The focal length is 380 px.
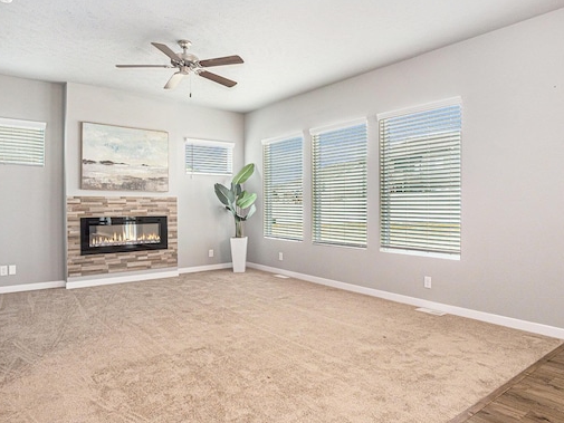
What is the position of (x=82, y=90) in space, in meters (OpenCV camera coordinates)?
(-2.94, -1.77, 5.56)

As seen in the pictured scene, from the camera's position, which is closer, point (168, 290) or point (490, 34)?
point (490, 34)

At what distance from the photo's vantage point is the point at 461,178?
4.17 m

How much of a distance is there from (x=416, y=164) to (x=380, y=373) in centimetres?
269

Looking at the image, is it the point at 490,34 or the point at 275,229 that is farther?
the point at 275,229

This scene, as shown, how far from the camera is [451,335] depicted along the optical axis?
3.50 metres

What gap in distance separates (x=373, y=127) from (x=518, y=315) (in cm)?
269

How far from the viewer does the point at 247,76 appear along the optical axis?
522cm

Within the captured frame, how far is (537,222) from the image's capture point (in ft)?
11.9

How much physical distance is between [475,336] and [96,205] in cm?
516

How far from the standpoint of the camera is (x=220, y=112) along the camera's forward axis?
23.4 feet

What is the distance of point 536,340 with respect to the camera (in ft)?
11.1

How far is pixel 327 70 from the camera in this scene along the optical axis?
5.04 metres

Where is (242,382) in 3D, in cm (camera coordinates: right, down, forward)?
(-26, 113, 253)

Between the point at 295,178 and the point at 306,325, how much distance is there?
3.10m

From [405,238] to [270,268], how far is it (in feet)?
9.08

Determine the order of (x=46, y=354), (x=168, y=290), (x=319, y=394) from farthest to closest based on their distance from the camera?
1. (x=168, y=290)
2. (x=46, y=354)
3. (x=319, y=394)

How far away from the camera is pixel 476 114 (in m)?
4.03

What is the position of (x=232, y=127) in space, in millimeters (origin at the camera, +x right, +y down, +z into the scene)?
(-944, -1598, 7301)

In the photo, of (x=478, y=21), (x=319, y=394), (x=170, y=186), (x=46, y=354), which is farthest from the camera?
(x=170, y=186)

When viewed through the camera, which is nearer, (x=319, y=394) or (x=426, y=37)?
(x=319, y=394)

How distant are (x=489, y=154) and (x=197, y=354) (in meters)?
3.38

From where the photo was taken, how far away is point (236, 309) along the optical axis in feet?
14.2
